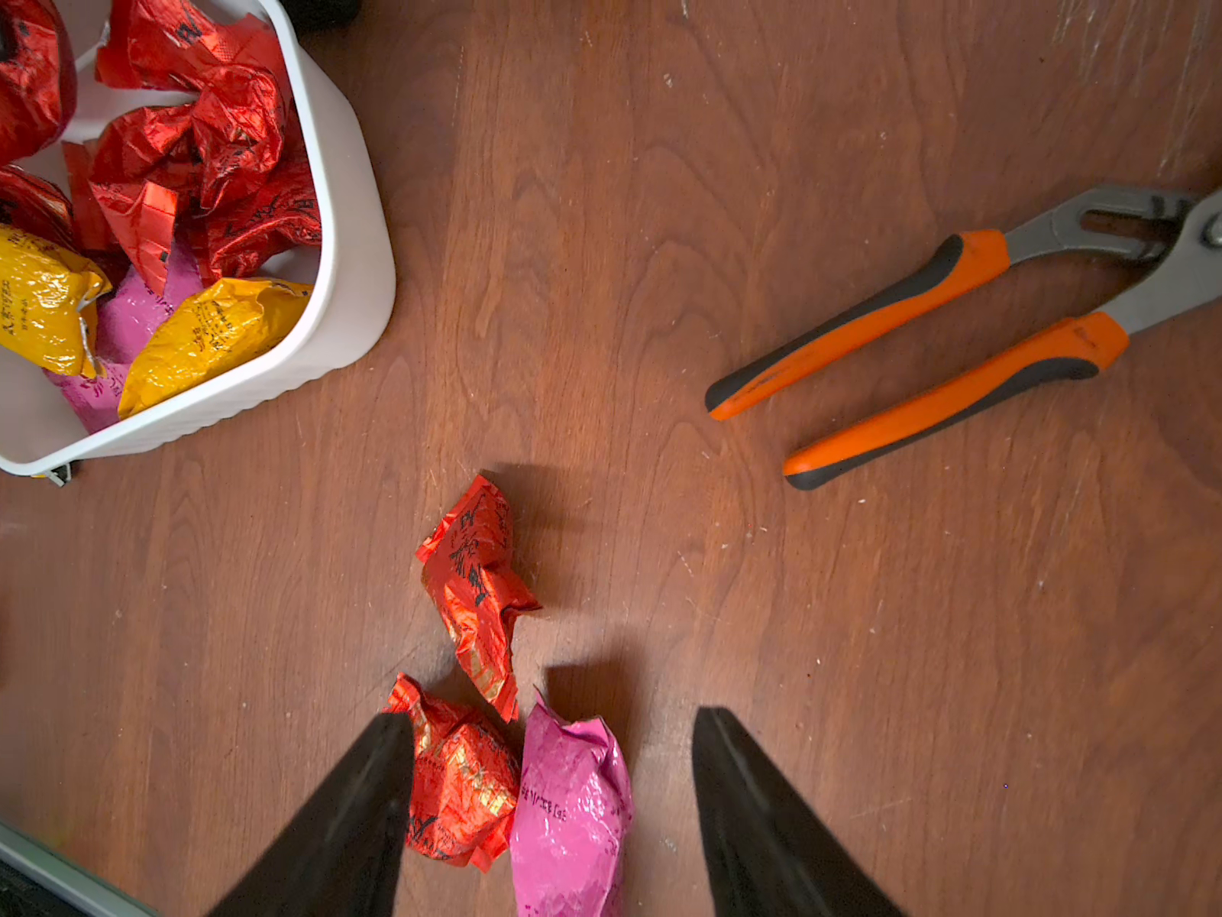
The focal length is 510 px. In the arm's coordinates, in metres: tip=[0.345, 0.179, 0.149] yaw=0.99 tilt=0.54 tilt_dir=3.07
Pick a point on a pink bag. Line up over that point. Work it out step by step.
Pink bag: pixel (573, 813)
Where the gripper would land: (647, 575)
Gap right in the image ≈ -0.022 m
Gap up in the image ≈ -0.077 m
Image right, in the arm's axes = (cos(yaw), sin(yaw)) = (cos(0.99), sin(0.99)) = (0.549, 0.836)
Image up, in the arm's axes = (-sin(yaw), cos(yaw)) = (-0.836, 0.549)
Move = gap right * image right + gap up * image up = -0.022 * (0.549, 0.836) + (-0.077) * (-0.836, 0.549) = (0.052, -0.061) m
Goal = tip + move = (0.345, 0.179) + (0.052, -0.061) = (0.397, 0.118) m
Length of the move = sqrt(0.052^2 + (-0.061)^2) = 0.080 m
Lined up to begin with (within 0.02 m)? 0.080 >= 0.02, so no
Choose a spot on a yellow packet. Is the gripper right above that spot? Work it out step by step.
Yellow packet: pixel (8, 284)
Where the gripper would land: (647, 575)
Gap right in the image ≈ -0.290 m
Gap up in the image ≈ 0.121 m
Image right, in the arm's axes = (cos(yaw), sin(yaw)) = (cos(0.99), sin(0.99)) = (0.549, 0.836)
Image up, in the arm's axes = (-sin(yaw), cos(yaw)) = (-0.836, 0.549)
Move = gap right * image right + gap up * image up = -0.290 * (0.549, 0.836) + 0.121 * (-0.836, 0.549) = (-0.260, -0.176) m
Goal = tip + move = (0.345, 0.179) + (-0.260, -0.176) = (0.085, 0.003) m
Length of the move = sqrt((-0.260)^2 + (-0.176)^2) = 0.314 m
Lined up (within 0.02 m)? 0.314 >= 0.02, so no
